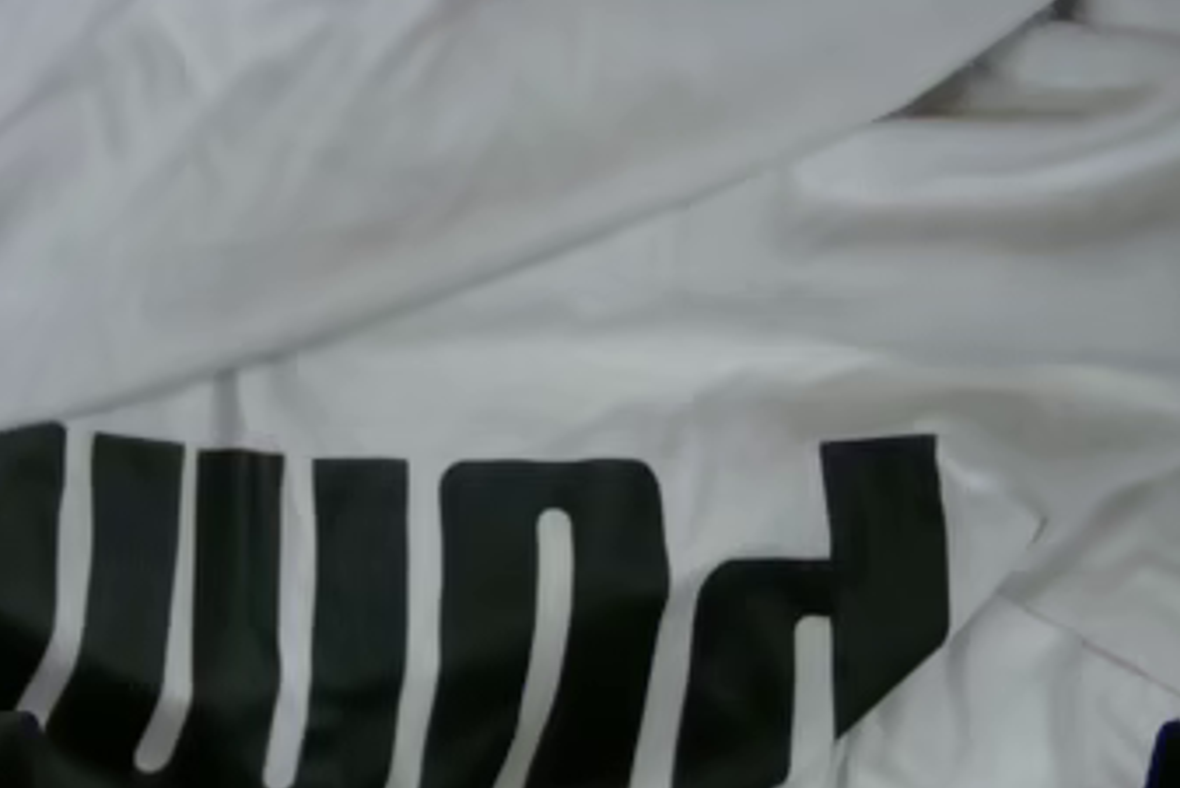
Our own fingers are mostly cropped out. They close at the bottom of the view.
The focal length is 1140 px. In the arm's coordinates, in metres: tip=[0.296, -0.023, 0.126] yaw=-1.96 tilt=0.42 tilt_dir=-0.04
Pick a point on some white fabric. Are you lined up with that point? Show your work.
White fabric: pixel (348, 138)
Spot straight below the gripper: (728, 506)
Gap right in the picture ~ -0.081 m
Gap up in the picture ~ 0.077 m
Picture right, in the arm's axes = (cos(yaw), sin(yaw)) = (cos(-1.96), sin(-1.96)) = (-0.379, -0.925)
Picture up, in the arm's axes = (-sin(yaw), cos(yaw)) = (0.925, -0.379)
Move = gap right * picture right + gap up * picture up = -0.081 * (-0.379, -0.925) + 0.077 * (0.925, -0.379) = (0.102, 0.046) m
Goal = tip + move = (0.296, -0.023) + (0.102, 0.046) = (0.398, 0.023) m
Distance to move = sqrt(0.102**2 + 0.046**2) = 0.112 m
Lined up (within 0.02 m)? 0.112 >= 0.02, so no
